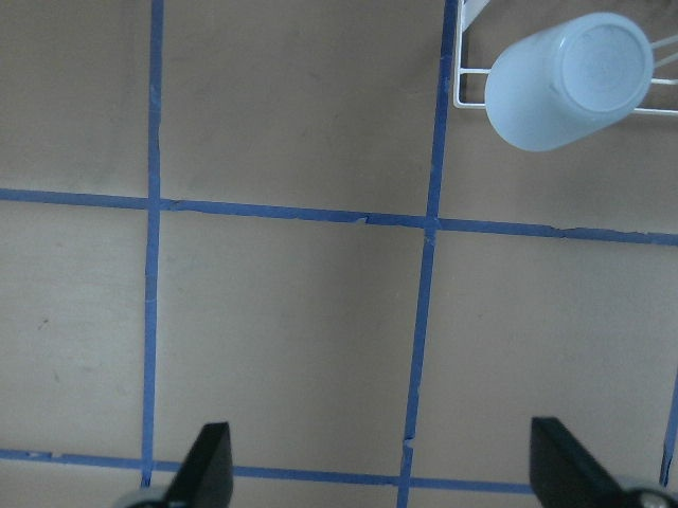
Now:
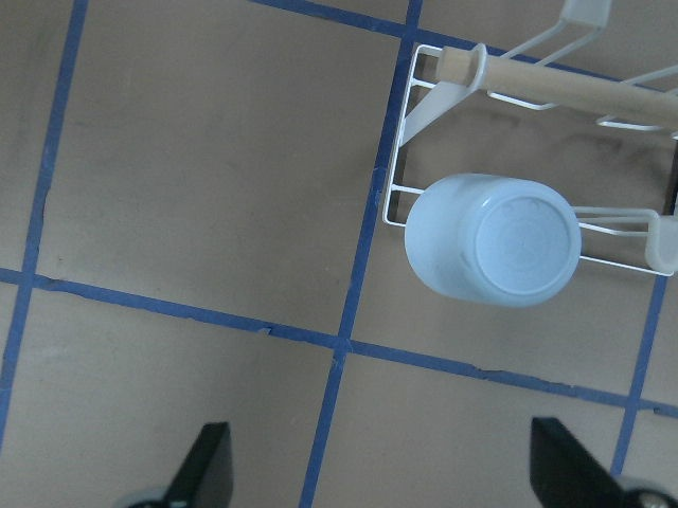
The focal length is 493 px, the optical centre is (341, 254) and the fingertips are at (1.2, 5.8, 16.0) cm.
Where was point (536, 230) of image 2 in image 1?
[613, 53]
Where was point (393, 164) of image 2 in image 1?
[458, 49]
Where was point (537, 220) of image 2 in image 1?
[613, 45]
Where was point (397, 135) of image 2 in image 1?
[459, 21]
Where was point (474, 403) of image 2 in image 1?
[556, 260]
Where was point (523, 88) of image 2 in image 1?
out of view
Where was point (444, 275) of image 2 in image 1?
[530, 118]
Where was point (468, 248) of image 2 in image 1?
[556, 77]
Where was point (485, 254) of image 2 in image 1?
[571, 81]
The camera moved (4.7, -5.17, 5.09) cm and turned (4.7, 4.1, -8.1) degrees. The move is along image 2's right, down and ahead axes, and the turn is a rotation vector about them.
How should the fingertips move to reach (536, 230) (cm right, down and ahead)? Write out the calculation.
In image 1: (613, 53)
Lens distortion: small
Without the rotation = (613, 53) rotated by (-4.7, -4.1, 8.1) degrees = (583, 140)
Shift in y = 140 − 230 = -90 px
Pixels from centre = 140 − 254 = -114 px
Depth = (focal length × move down − pixels from centre × move ahead) ÷ shift = (493 × (-5.17) − (-114) × 5.09) ÷ (-90) = (-2548.81 − (-580.26)) ÷ (-90) = -1968.55 ÷ (-90) = 21.9 cm
Right of the camera = (x − centre x) × depth ÷ focal length = (536 − 341) × 21.9 ÷ 493 = 8.7 cm
Down from the camera = (y − centre y) × depth ÷ focal length = (230 − 254) × 21.9 ÷ 493 = -1.1 cm
Offset = (right, down, depth) − fingertips = (8.7, -1.1, 21.9) − (1.2, 5.8, 16.0) = (7.5, -6.9, 5.9) cm
Between the fingers? no
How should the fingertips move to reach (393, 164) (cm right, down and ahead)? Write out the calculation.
In image 1: (458, 49)
Lens distortion: small
Without the rotation = (458, 49) rotated by (-4.7, -4.1, 8.1) degrees = (442, 113)
Shift in y = 113 − 164 = -51 px
Pixels from centre = 113 − 254 = -141 px
Depth = (focal length × move down − pixels from centre × move ahead) ÷ shift = (493 × (-5.17) − (-141) × 5.09) ÷ (-51) = (-2548.81 − (-717.69)) ÷ (-51) = -1831.12 ÷ (-51) = 35.9 cm
Right of the camera = (x − centre x) × depth ÷ focal length = (393 − 341) × 35.9 ÷ 493 = 3.8 cm
Down from the camera = (y − centre y) × depth ÷ focal length = (164 − 254) × 35.9 ÷ 493 = -6.6 cm
Offset = (right, down, depth) − fingertips = (3.8, -6.6, 35.9) − (1.2, 5.8, 16.0) = (2.6, -12.4, 19.9) cm
Between the fingers? no
